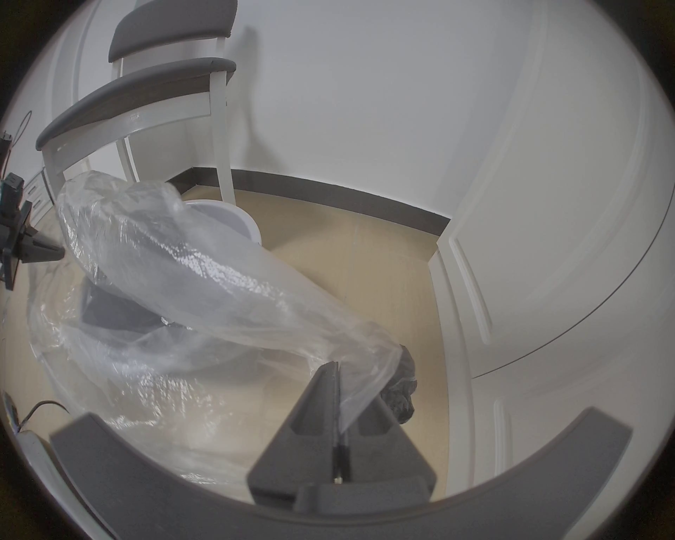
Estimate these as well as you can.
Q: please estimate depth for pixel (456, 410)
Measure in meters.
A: I'd estimate 0.266 m.
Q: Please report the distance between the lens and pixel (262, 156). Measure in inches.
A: Close to 23.4 in.
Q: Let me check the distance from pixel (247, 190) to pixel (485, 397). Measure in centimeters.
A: Around 97.2 cm, point to point.
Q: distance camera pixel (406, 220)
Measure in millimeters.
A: The depth is 697 mm.
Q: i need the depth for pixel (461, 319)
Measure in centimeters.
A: Close to 33.6 cm.
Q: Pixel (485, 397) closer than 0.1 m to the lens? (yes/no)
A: No
